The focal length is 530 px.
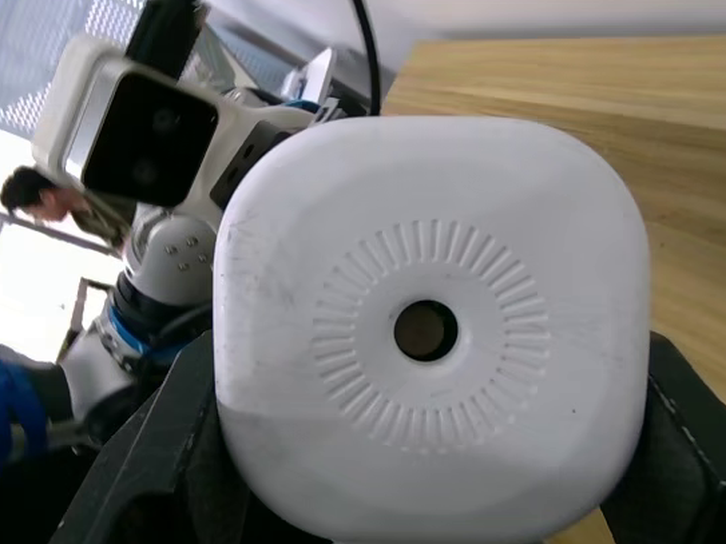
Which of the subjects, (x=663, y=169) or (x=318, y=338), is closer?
(x=318, y=338)

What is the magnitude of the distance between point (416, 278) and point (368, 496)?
29 millimetres

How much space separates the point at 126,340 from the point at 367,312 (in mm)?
284

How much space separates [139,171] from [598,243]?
0.148 metres

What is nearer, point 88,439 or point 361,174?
point 361,174

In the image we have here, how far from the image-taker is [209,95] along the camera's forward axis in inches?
7.15

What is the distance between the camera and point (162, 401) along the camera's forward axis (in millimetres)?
72

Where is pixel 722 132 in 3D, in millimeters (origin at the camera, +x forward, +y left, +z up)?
(287, -202, 78)

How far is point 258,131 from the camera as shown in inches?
7.79

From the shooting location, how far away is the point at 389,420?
0.068 m

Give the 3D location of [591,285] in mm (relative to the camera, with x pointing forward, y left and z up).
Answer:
(67, -30, -2)

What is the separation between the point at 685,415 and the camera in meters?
0.065

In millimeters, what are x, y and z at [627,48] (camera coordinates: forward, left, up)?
(360, -186, 157)

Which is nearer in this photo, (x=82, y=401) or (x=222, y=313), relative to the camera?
(x=222, y=313)

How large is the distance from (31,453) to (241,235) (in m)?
0.302

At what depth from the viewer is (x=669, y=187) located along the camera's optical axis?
0.303 meters

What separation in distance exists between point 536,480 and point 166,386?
0.173 feet

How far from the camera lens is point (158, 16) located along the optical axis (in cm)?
16.3

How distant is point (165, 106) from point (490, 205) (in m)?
0.133

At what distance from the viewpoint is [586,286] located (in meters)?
0.067

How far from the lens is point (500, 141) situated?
0.070m
